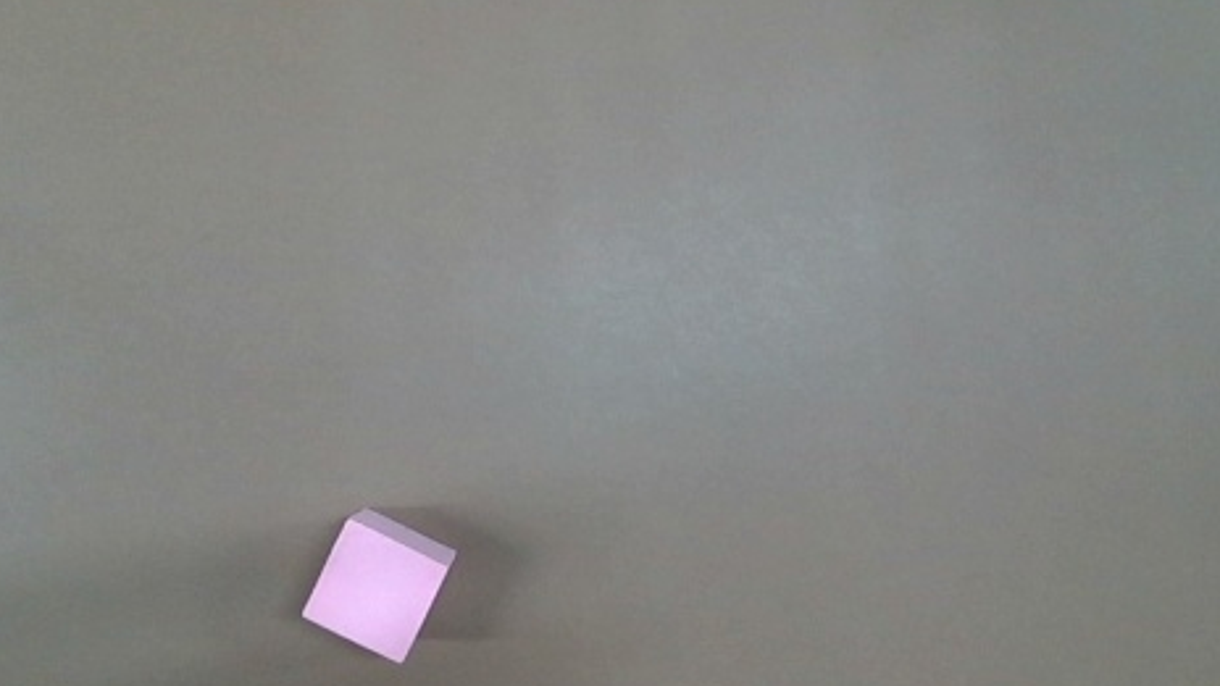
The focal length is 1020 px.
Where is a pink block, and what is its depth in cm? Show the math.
Pixel: (377, 584)
Edges: (329, 560), (429, 608)
Size in pixels = √((429 - 329)² + (608 - 560)²) = 111 px
Actual size ≈ 6.1 cm
Depth = focal length × actual size / size in pixels = 1020 × 6.1 / 111 = 56.1 cm
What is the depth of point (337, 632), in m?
0.615
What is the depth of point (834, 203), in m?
0.628
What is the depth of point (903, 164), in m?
0.629
